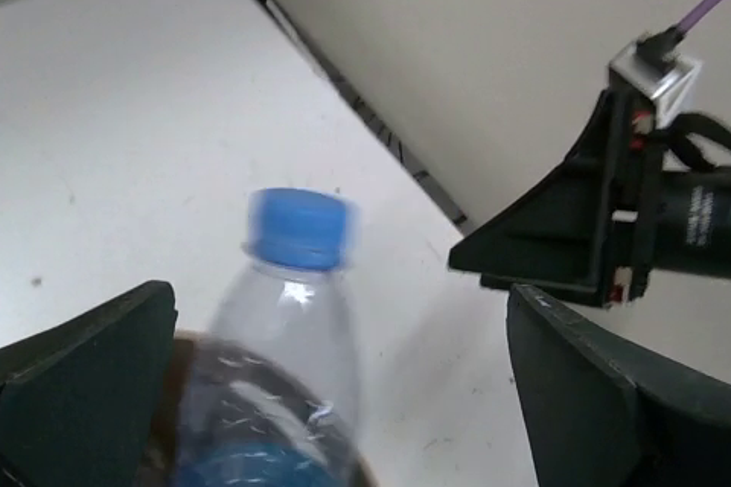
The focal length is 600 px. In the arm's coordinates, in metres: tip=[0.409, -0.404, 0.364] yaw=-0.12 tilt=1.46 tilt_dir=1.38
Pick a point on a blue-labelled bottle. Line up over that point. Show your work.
Blue-labelled bottle: pixel (267, 422)
Going straight down, the gripper lands at: (249, 356)
Gap right in the picture ≈ 0.009 m
Gap up in the picture ≈ -0.018 m
Picture right, in the arm's axes = (cos(yaw), sin(yaw)) = (cos(-0.12), sin(-0.12)) = (0.993, -0.120)
Picture up, in the arm's axes = (-sin(yaw), cos(yaw)) = (0.120, 0.993)
Move = gap right × picture right + gap up × picture up = 0.009 × (0.993, -0.120) + (-0.018) × (0.120, 0.993) = (0.007, -0.019) m
Goal = tip + move = (0.409, -0.404) + (0.007, -0.019) = (0.416, -0.423) m
Distance to move = √(0.007² + (-0.019)²) = 0.02025 m
Lined up before the move (within 0.02 m)? 0.02025 ≥ 0.02, so no
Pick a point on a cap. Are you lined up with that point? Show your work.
Cap: pixel (297, 224)
Going straight down, the gripper lands at: (249, 356)
Gap right in the picture ≈ 0.001 m
Gap up in the picture ≈ 0.035 m
Picture right, in the arm's axes = (cos(yaw), sin(yaw)) = (cos(-0.12), sin(-0.12)) = (0.993, -0.120)
Picture up, in the arm's axes = (-sin(yaw), cos(yaw)) = (0.120, 0.993)
Move = gap right × picture right + gap up × picture up = 0.001 × (0.993, -0.120) + 0.035 × (0.120, 0.993) = (0.005, 0.035) m
Goal = tip + move = (0.409, -0.404) + (0.005, 0.035) = (0.414, -0.369) m
Distance to move = √(0.005² + 0.035²) = 0.035 m
Lined up (within 0.02 m)? 0.035 ≥ 0.02, so no
